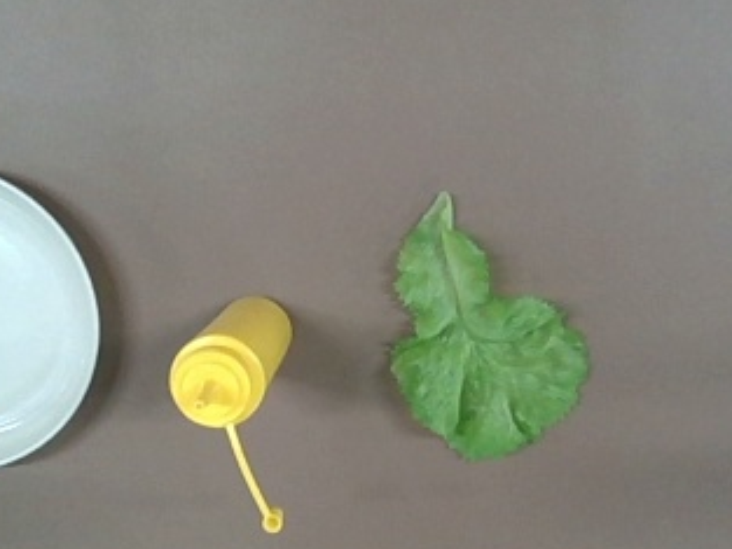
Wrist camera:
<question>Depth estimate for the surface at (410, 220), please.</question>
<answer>Its depth is about 57.6 cm.</answer>
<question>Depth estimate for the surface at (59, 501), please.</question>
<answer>Its depth is about 60.8 cm.</answer>
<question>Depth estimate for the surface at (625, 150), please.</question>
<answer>Its depth is about 56.5 cm.</answer>
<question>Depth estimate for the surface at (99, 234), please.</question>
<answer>Its depth is about 58.2 cm.</answer>
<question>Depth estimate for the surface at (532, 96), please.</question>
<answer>Its depth is about 56.2 cm.</answer>
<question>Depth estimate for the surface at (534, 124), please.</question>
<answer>Its depth is about 56.5 cm.</answer>
